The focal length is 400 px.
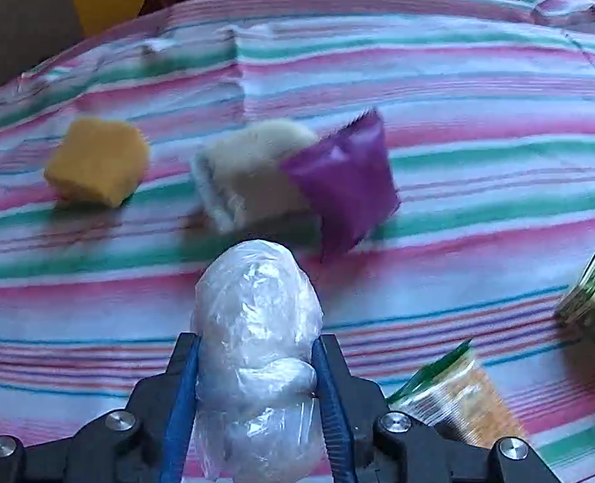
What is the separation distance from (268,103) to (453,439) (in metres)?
0.240

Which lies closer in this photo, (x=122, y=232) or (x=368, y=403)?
(x=368, y=403)

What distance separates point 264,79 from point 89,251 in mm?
179

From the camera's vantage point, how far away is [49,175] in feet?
0.742

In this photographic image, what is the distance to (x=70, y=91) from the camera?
0.304m

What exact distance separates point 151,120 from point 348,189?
183 millimetres

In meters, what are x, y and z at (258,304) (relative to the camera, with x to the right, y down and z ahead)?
(-0.010, 0.017, 0.107)

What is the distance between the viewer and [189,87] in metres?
0.296

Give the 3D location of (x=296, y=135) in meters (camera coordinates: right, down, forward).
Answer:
(0.000, -0.055, 0.205)

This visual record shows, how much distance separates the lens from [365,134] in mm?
183

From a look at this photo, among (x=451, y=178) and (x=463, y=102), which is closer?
(x=451, y=178)

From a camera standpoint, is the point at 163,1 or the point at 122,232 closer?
the point at 122,232

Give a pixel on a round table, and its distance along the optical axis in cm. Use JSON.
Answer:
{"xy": [487, 90], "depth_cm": 26.5}

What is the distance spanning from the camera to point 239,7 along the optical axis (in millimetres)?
329

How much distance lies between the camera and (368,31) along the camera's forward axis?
31.2 centimetres

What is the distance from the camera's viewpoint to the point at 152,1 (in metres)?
0.469

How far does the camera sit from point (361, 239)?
21.0cm

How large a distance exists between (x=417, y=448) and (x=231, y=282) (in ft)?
0.217
